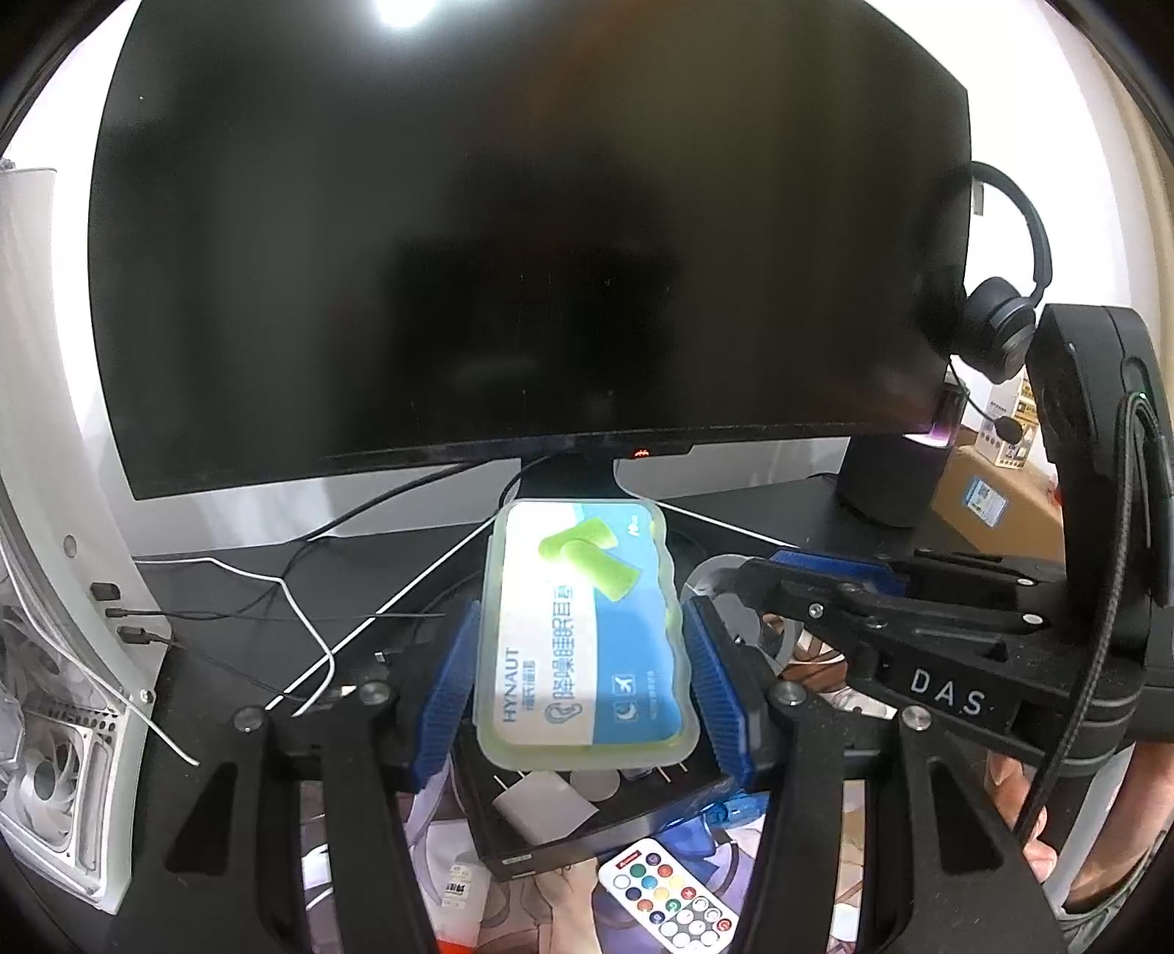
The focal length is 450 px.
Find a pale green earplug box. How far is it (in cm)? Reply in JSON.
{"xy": [573, 587], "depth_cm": 11.6}
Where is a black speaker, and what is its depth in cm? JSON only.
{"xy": [891, 478], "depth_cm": 44.8}
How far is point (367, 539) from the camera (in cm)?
42.2
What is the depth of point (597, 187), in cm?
16.9
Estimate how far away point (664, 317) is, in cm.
21.2
